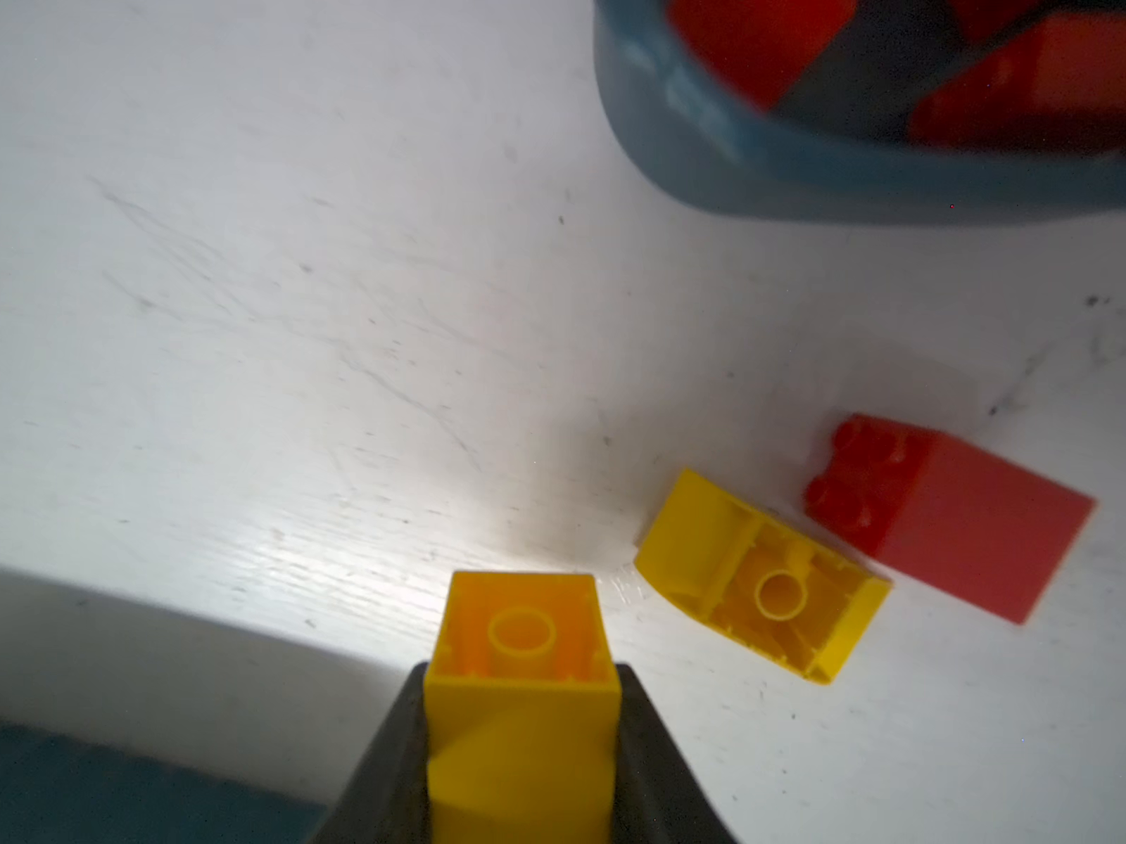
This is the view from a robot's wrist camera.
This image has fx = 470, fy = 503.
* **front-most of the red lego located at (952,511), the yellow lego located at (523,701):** the yellow lego
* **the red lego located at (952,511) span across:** 3 cm
